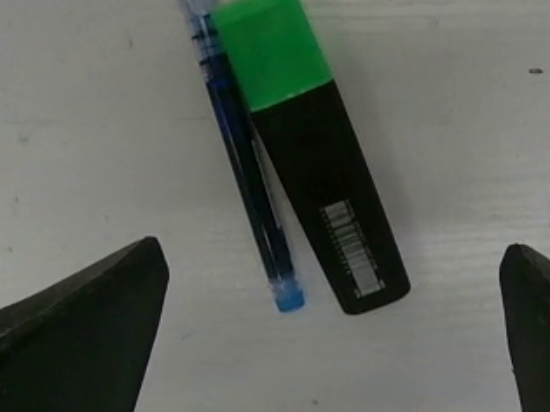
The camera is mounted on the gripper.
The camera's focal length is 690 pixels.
Prompt: Checking: how far is the spot at <72, 81> from my camera right now?
Response: around 22.6 cm

Prompt: how far away is the spot at <51, 93> from the spot at <332, 34>
Response: around 9.2 cm

Prompt: From the viewpoint of this shot, is the spot at <454, 102> under 13 cm away? True or false?
Response: false

